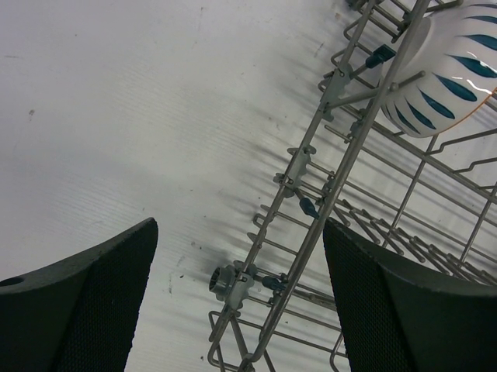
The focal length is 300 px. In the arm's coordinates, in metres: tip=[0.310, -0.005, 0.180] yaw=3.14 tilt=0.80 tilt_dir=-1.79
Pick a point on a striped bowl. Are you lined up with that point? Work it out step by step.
Striped bowl: pixel (453, 48)
Where the gripper would land, going straight down: (207, 199)
Offset right in the image ≈ 0.162 m
Offset up in the image ≈ 0.120 m
Image right, in the arm's axes = (cos(yaw), sin(yaw)) = (cos(3.14), sin(3.14)) = (-1.000, 0.002)
Image up, in the arm's axes = (-sin(yaw), cos(yaw)) = (-0.002, -1.000)
Move = offset right × image right + offset up × image up = 0.162 × (-1.000, 0.002) + 0.120 × (-0.002, -1.000) = (-0.162, -0.120) m
Target = tip + move = (0.310, -0.005) + (-0.162, -0.120) = (0.148, -0.125) m
Length of the move = √((-0.162)² + (-0.120)²) = 0.202 m
Lined up (within 0.02 m)? 0.202 ≥ 0.02, so no
